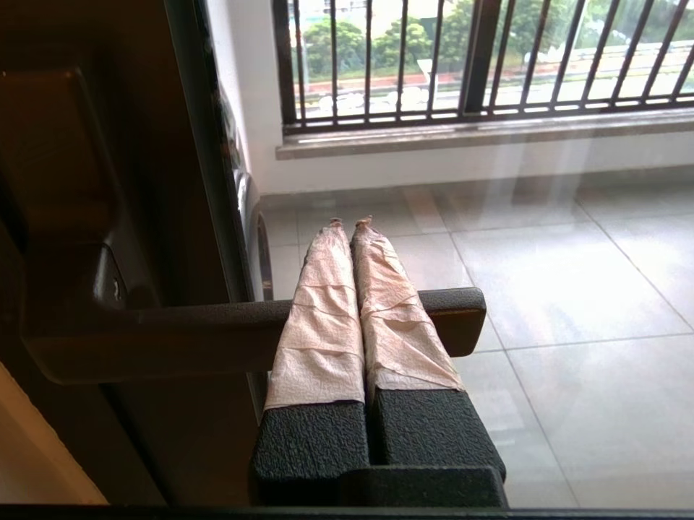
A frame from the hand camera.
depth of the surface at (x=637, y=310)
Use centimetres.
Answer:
160.3 centimetres
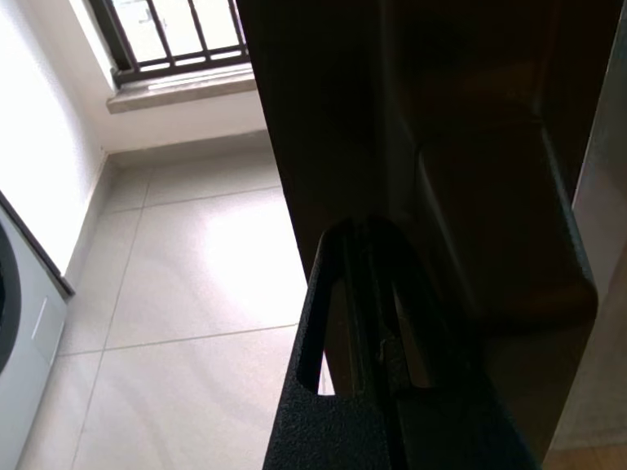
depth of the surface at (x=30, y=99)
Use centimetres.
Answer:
163.3 centimetres
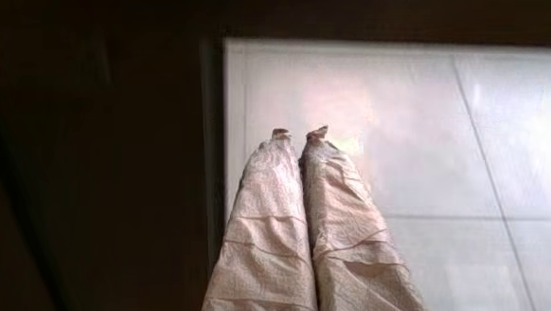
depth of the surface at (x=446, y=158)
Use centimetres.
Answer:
156.9 centimetres
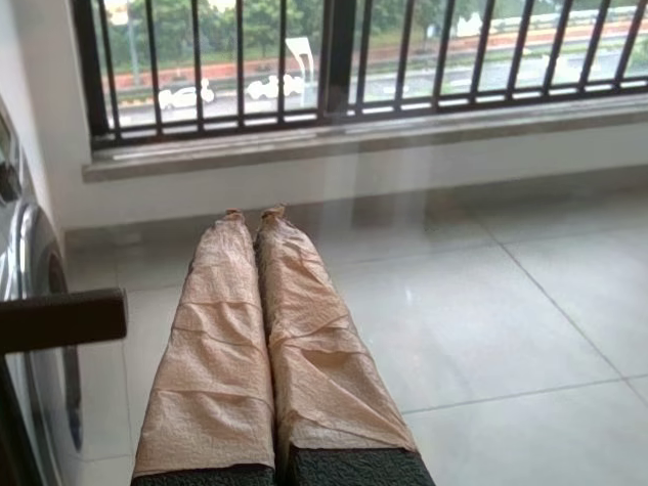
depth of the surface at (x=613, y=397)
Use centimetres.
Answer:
173.0 centimetres
